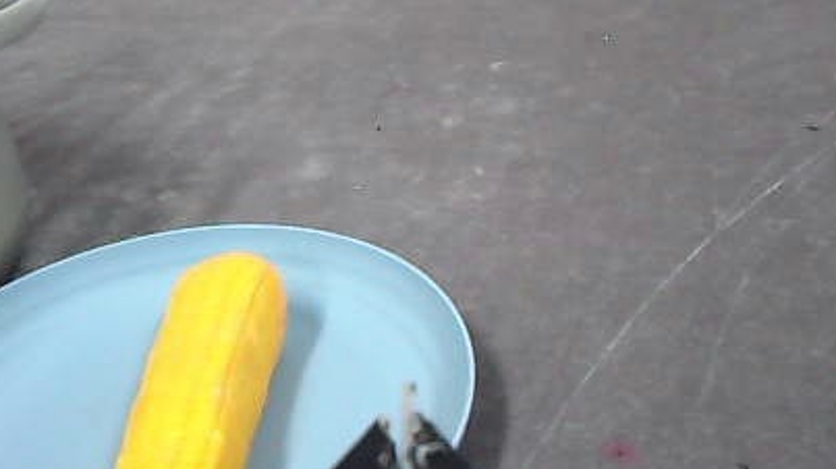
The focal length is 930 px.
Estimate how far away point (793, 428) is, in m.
0.30
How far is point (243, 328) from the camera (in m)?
0.31
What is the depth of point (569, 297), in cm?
37.0
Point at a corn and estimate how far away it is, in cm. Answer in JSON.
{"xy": [193, 418], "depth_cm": 26.9}
